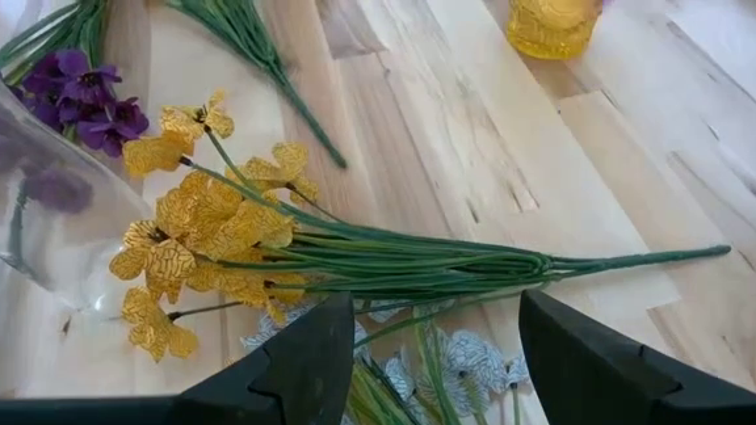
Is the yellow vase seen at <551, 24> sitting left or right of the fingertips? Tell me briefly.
Right!
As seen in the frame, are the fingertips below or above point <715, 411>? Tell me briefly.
In the frame, the fingertips are above point <715, 411>.
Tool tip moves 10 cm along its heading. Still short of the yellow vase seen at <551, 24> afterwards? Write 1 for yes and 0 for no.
1
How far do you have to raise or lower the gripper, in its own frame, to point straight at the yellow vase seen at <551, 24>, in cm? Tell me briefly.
Target offset 9.2 cm up.
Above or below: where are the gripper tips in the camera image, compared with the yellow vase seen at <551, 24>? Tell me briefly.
The gripper tips appear below the yellow vase seen at <551, 24> in the camera image.
